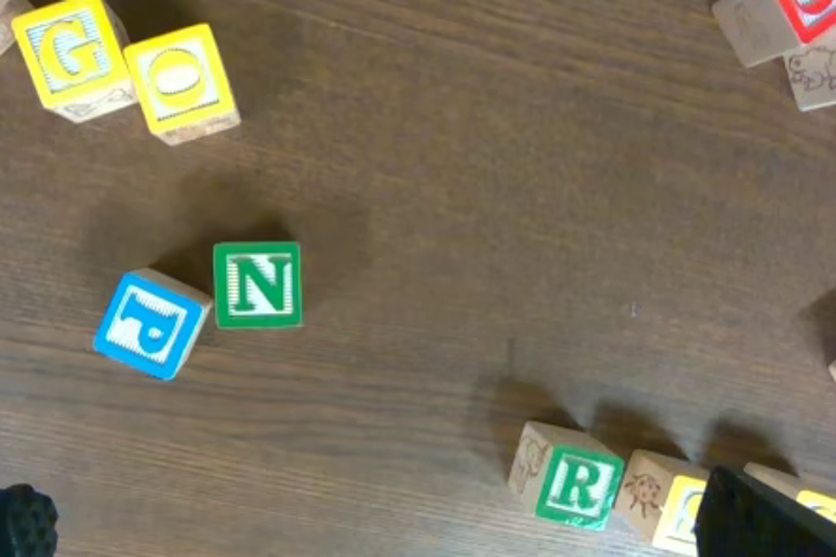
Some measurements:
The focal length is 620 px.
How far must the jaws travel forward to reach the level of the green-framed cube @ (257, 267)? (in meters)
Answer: The green-framed cube @ (257, 267): 0.128 m.
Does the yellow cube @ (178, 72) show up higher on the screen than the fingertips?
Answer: Yes.
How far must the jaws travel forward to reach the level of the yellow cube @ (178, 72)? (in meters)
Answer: The yellow cube @ (178, 72): 0.148 m.
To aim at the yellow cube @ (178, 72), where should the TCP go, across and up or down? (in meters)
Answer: 0.060 m to the left and 0.050 m up.
